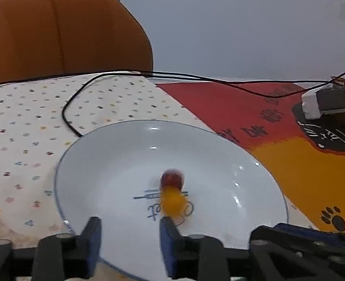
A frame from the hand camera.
Which lies at the greater depth: the spot at pixel (82, 48) or the white plate at pixel (263, 183)? Format: JSON
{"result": "spot at pixel (82, 48)"}
Which lies at the greater depth: the spot at pixel (89, 241) or the spot at pixel (156, 88)? Format: JSON
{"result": "spot at pixel (156, 88)"}
Which lies at the greater depth: the spot at pixel (146, 249) or the spot at pixel (4, 111)? Format: JSON
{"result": "spot at pixel (4, 111)"}
Which lies at the greater depth: the spot at pixel (94, 190) or the spot at pixel (324, 212)? Format: JSON
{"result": "spot at pixel (324, 212)"}
